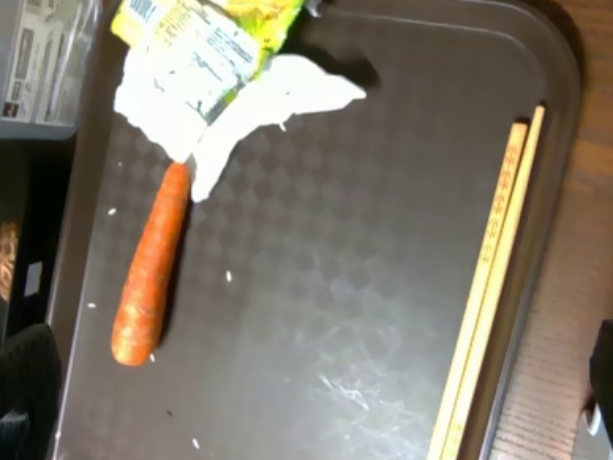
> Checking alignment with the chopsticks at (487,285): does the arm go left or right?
right
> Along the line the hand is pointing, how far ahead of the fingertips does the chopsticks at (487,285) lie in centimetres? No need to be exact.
14 cm
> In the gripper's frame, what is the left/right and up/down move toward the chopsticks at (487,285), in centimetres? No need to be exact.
8 cm right and 9 cm down
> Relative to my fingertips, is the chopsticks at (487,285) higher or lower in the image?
higher
